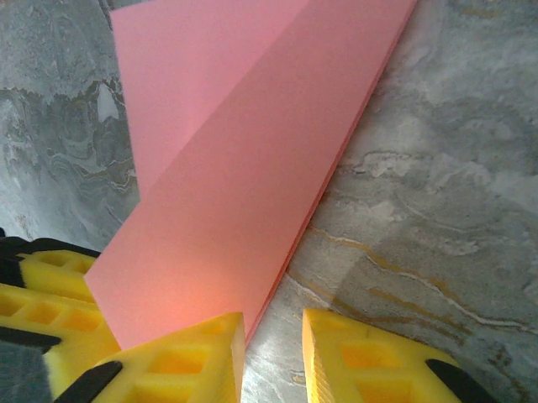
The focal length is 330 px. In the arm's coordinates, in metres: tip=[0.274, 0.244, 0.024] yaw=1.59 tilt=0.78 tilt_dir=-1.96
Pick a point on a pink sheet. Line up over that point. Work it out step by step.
Pink sheet: pixel (203, 251)
Where the gripper would land: (293, 313)
Error right in the image: about -0.025 m
Error up in the image: about 0.018 m
Image right, in the arm's axes = (cos(yaw), sin(yaw)) = (cos(1.59), sin(1.59)) = (-0.019, 1.000)
Image up, in the arm's axes = (-sin(yaw), cos(yaw)) = (-1.000, -0.019)
Move = error right * image right + error up * image up = -0.025 * (-0.019, 1.000) + 0.018 * (-1.000, -0.019) = (-0.018, -0.025) m
New position = tip + move = (0.274, 0.244) + (-0.018, -0.025) = (0.256, 0.219) m
Length of the move = sqrt((-0.018)^2 + (-0.025)^2) = 0.031 m
Lined up before the move (within 0.02 m)? 0.031 >= 0.02, so no
